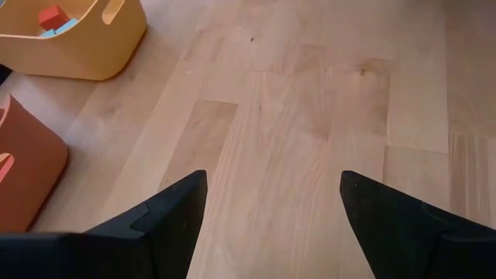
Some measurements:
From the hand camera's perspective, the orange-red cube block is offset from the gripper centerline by 4.0 in up.
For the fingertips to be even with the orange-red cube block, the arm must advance 11.0 in.
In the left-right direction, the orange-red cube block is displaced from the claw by 11.1 in left.
